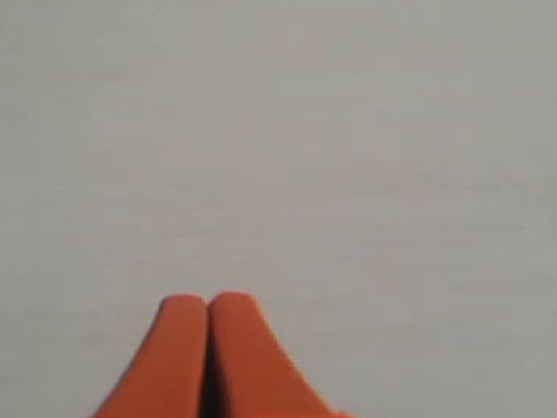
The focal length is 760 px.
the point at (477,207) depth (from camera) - 40.0 cm.
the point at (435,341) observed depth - 34.6 cm.
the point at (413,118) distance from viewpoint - 44.2 cm.
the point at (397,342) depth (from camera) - 34.4 cm.
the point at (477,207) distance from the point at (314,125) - 9.7 cm.
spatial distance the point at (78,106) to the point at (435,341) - 23.2 cm.
